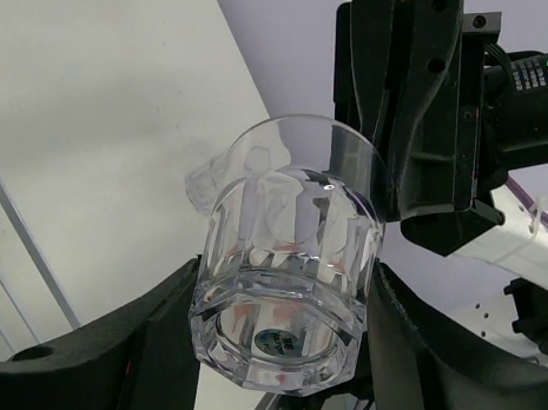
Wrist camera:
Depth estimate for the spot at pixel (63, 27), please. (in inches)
21.0 in
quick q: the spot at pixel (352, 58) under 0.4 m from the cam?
Yes
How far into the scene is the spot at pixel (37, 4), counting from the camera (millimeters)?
517 mm
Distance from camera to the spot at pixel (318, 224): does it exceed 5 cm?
Yes
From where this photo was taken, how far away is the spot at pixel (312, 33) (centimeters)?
84.1 cm
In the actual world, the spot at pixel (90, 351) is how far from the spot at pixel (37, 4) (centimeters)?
54.8 cm
